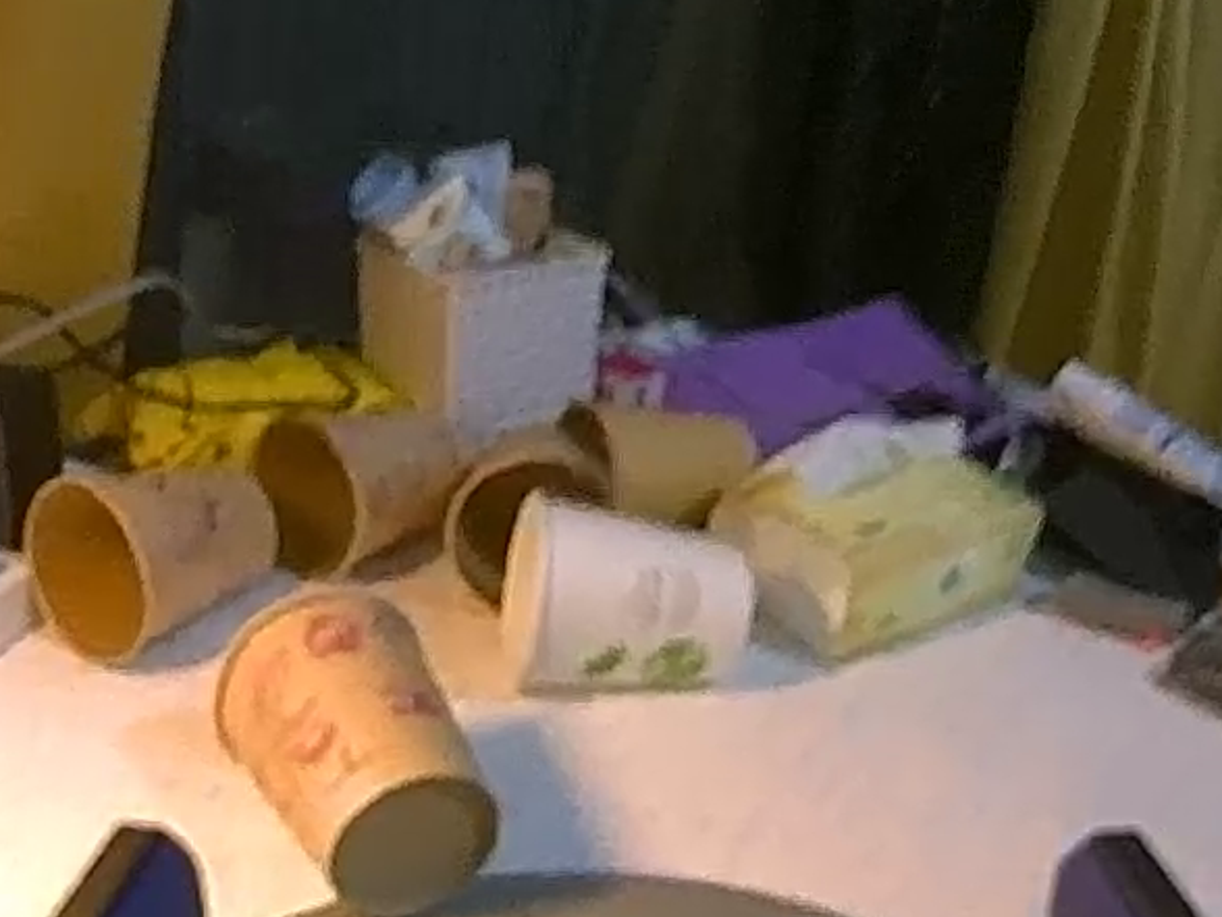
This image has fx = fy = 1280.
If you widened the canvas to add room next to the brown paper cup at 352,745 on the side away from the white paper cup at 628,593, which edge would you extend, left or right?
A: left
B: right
A
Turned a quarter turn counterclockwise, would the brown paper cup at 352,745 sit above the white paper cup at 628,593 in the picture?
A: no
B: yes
A
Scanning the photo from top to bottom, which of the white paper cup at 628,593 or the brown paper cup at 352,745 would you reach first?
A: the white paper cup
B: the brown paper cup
A
